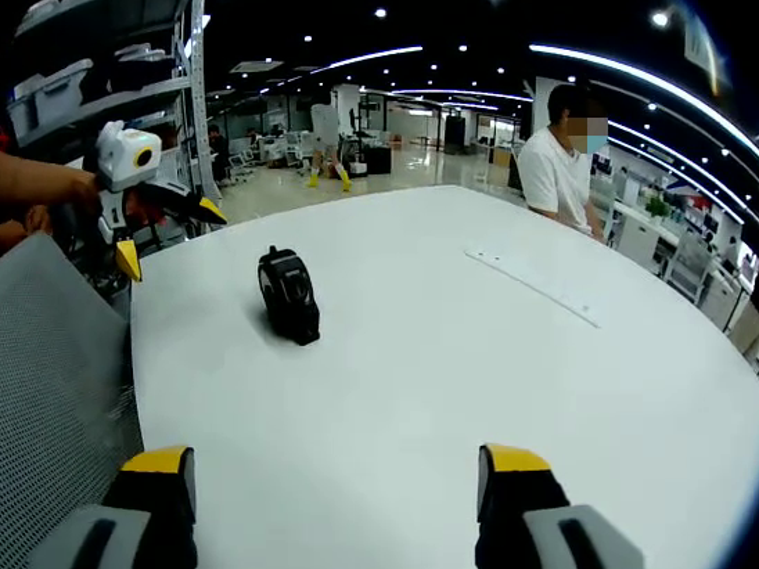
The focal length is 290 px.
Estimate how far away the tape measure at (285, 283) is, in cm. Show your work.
Physical span ≈ 11.9 cm
Edges: (275, 245), (301, 343)
Span in the image = √((301 − 275)² + (343 − 245)²) = 101 px
Distance = focal length × physical span / span in the image = 290 × 11.9 / 101 = 34.2 cm
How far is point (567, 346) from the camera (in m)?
0.305
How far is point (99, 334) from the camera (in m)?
0.280
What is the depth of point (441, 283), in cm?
43.1
